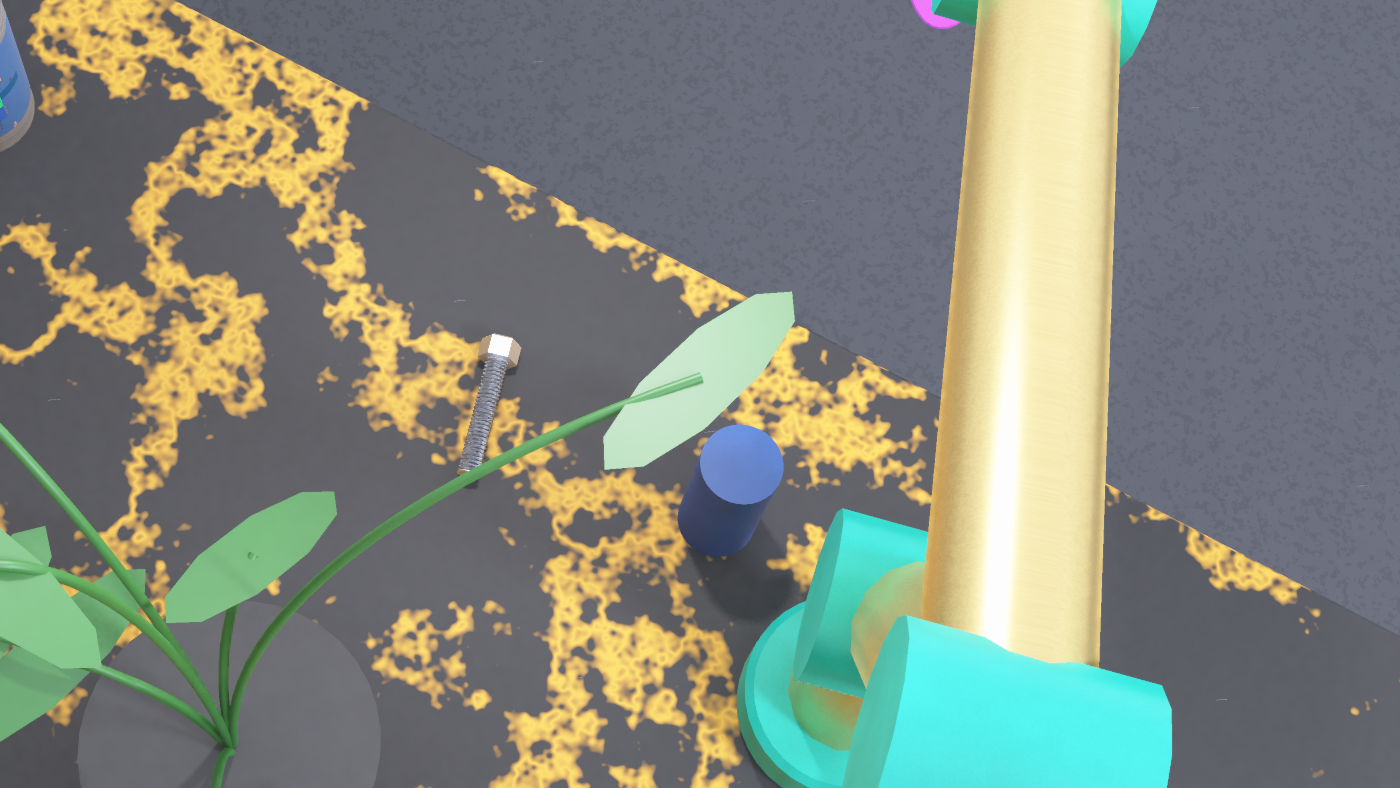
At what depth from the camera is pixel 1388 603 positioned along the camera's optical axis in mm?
2025

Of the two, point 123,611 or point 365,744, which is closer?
point 123,611

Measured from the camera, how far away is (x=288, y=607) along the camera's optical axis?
74.8 centimetres

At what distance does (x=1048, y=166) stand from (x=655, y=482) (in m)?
0.383

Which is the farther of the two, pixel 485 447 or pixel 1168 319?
pixel 1168 319

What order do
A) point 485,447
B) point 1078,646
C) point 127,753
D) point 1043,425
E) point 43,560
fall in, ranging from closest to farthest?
point 1078,646 < point 1043,425 < point 43,560 < point 127,753 < point 485,447

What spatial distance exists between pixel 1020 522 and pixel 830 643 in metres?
0.207

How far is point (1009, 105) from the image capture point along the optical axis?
2.630ft

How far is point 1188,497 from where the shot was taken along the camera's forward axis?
2.038 meters

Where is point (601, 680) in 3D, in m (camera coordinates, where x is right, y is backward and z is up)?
(-0.050, -1.059, -0.147)

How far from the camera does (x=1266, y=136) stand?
86.65 inches

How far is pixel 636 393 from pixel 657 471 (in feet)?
1.370

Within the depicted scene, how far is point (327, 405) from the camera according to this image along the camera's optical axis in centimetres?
109.3

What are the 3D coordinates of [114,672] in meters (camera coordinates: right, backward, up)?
(-0.234, -0.825, -0.111)

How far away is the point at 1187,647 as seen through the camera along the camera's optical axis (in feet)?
3.635

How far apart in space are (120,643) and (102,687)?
0.127m

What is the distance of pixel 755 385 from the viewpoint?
3.705ft

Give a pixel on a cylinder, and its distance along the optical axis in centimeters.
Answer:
(729, 490), 101.0 centimeters
